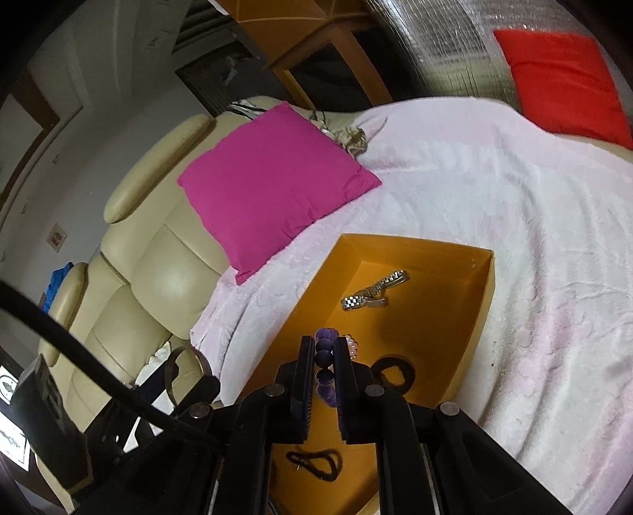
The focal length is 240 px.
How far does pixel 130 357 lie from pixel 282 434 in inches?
32.42

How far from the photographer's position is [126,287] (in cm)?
67.5

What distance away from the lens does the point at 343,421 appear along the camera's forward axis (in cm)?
7.2

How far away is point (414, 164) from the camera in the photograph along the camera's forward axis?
1.519ft

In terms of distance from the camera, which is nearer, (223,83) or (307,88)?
(307,88)

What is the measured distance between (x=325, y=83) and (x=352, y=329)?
94.3cm

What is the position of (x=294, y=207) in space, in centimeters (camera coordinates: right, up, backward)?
(-5.0, 14.4, -47.8)

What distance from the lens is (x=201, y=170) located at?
0.51 m

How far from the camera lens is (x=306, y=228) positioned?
499mm

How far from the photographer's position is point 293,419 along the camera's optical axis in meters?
0.07

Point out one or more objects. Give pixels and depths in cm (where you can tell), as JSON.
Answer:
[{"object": "magenta cushion", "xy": [273, 182], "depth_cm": 48.1}, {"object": "purple bead bracelet", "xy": [325, 357]}, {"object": "silver watch", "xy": [372, 294], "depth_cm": 29.3}, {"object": "black cord", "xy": [314, 463]}, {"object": "orange box", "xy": [485, 293], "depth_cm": 16.1}, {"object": "black ring", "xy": [391, 374]}]

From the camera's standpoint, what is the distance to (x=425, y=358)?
0.703 feet

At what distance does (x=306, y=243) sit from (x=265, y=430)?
433 mm

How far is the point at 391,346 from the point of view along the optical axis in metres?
0.24

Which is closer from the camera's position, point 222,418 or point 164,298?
point 222,418

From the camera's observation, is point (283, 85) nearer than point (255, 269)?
No

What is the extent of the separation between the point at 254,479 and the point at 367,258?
309 mm

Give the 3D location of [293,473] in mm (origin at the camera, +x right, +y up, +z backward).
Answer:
(-29, -219, -209)
